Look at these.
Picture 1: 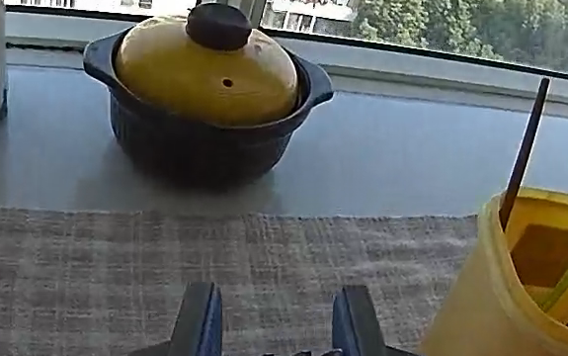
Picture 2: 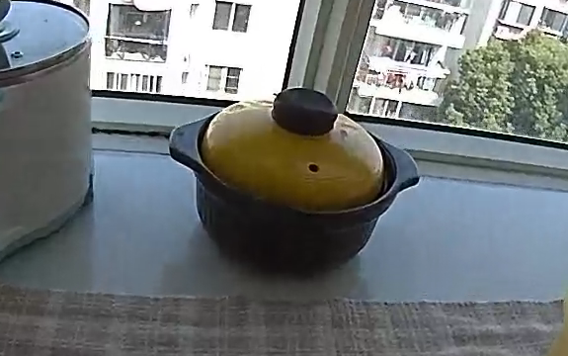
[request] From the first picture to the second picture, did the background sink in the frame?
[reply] yes
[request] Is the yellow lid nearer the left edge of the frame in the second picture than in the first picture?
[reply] no
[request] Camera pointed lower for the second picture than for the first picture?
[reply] no
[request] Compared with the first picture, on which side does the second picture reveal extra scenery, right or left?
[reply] left
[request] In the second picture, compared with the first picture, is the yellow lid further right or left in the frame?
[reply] right
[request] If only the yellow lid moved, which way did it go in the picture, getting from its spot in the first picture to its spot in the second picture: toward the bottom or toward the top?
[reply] toward the bottom
